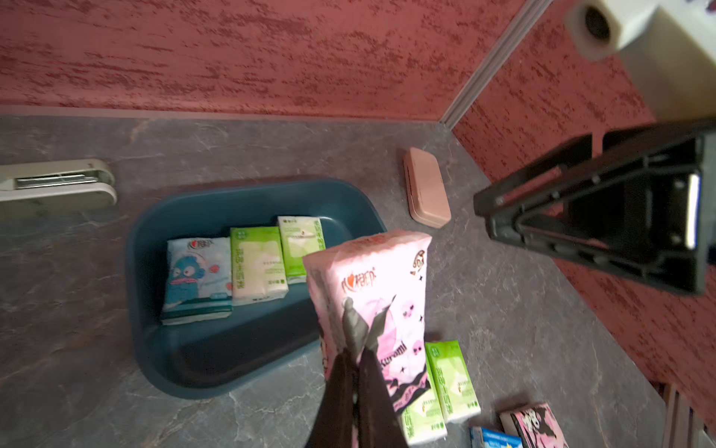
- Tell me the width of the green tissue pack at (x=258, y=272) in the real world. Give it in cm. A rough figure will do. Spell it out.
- Five centimetres
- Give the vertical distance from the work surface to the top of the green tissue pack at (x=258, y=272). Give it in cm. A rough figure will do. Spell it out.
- Three centimetres
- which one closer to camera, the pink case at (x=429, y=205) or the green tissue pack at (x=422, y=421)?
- The green tissue pack
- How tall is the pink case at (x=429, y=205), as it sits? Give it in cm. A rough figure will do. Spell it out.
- Three centimetres
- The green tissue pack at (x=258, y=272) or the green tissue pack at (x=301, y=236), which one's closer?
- The green tissue pack at (x=258, y=272)
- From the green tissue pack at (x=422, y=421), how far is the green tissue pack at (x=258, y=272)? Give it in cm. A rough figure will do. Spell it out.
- Twenty-one centimetres
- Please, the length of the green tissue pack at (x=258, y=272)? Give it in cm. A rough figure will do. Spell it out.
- Eight centimetres
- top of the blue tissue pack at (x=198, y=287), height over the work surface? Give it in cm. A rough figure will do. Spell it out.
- Four centimetres
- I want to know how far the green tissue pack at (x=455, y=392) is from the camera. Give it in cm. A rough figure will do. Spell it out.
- Twenty-eight centimetres
